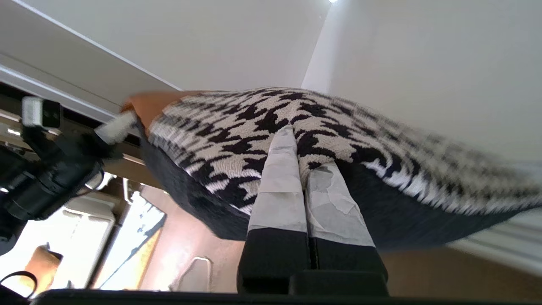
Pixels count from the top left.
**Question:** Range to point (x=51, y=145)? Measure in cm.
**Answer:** 39.3

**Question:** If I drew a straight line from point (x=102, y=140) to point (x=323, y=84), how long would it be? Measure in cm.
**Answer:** 51.4

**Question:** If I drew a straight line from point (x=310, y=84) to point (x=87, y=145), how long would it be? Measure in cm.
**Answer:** 53.8

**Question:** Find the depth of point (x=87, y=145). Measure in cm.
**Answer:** 40.8

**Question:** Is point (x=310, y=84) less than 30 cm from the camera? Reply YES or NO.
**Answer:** NO

